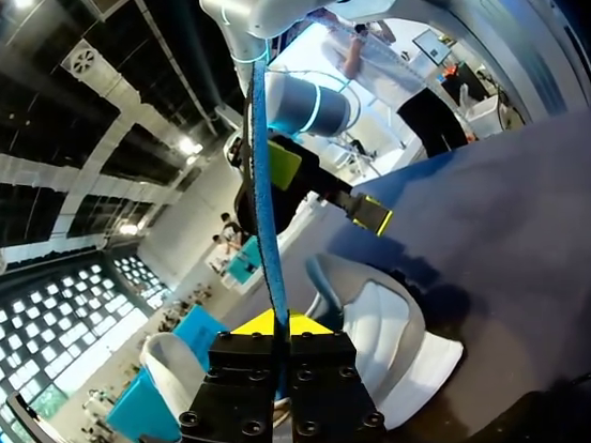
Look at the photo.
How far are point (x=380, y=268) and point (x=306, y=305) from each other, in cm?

Around 15.8 centimeters.

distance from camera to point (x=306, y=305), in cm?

Around 37.8 centimeters.

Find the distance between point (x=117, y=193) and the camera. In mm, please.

Around 4629 millimeters.

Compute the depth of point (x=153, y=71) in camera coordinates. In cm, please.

Around 316.2 centimeters.

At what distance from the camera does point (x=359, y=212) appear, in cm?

Around 19.6 centimeters.

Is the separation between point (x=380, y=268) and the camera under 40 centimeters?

Yes.

